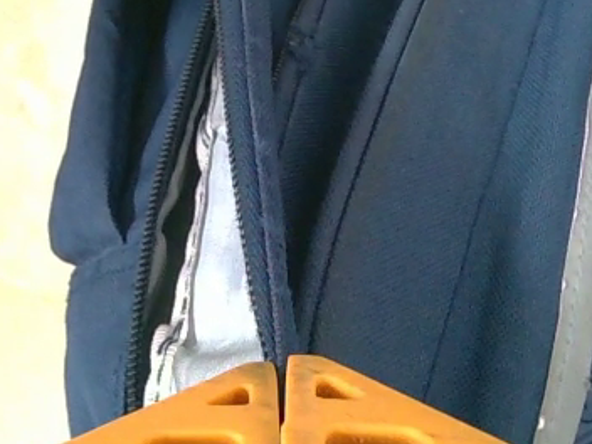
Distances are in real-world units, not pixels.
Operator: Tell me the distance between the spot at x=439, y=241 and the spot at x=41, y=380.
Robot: About 0.236 m
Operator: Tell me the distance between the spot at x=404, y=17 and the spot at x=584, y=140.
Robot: About 0.054 m
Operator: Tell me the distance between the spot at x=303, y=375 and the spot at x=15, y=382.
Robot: About 0.276 m
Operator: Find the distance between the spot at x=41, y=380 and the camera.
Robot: About 0.317 m
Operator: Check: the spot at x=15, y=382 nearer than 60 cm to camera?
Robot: Yes
